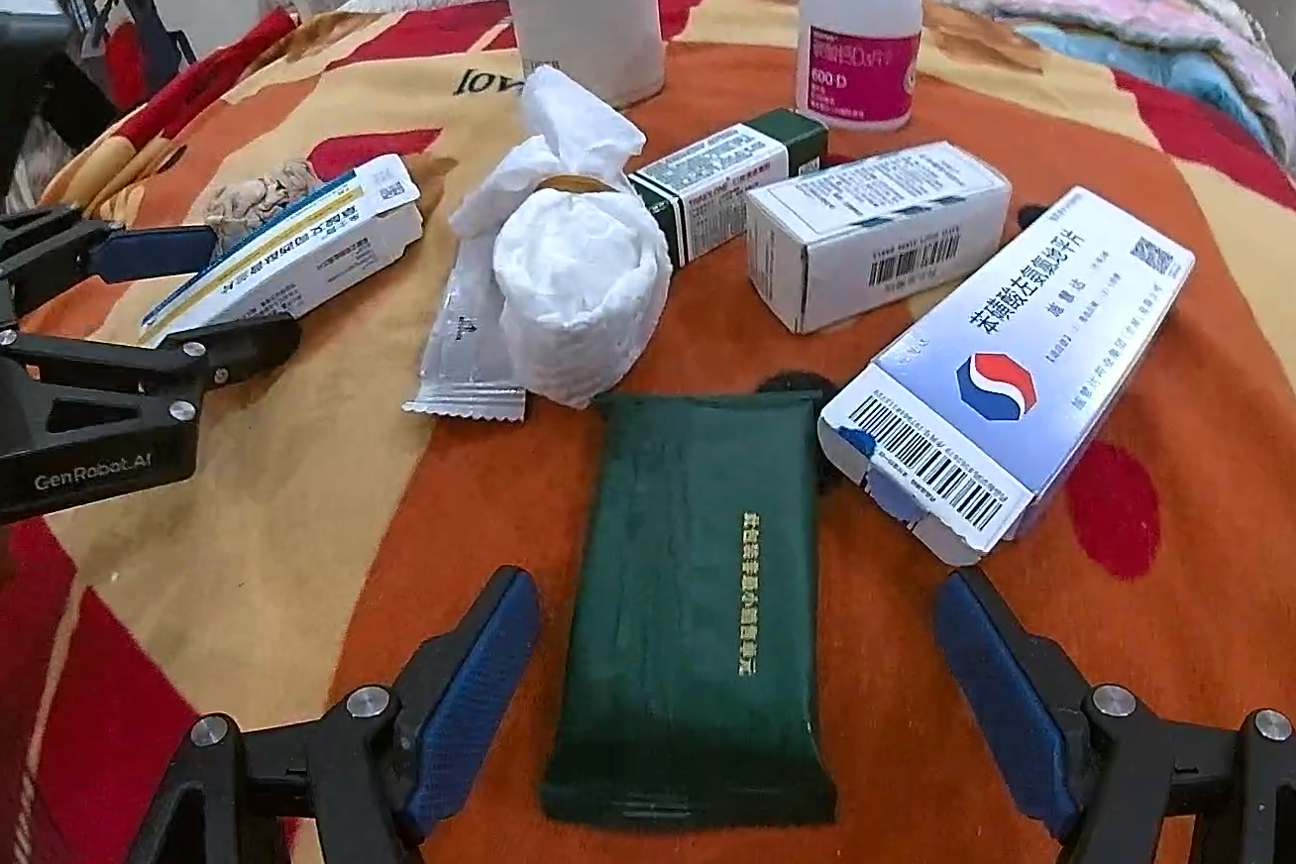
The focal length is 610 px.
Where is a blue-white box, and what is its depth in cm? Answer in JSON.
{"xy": [983, 403], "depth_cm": 11.8}
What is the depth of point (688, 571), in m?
0.108
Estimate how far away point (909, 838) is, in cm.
8.7
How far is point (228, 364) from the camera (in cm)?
13.2
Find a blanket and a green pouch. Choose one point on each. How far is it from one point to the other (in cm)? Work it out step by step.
Blanket: at (1242, 546), depth ≈ 10.9 cm
Green pouch: at (686, 725), depth ≈ 9.3 cm
Difference across the image ≈ 13.6 cm
Depth difference = 10.9 - 9.3 = 1.6 cm
Distance = √(difference across the image² + depth difference²) = √(13.6² + 1.6²) = 13.7 cm
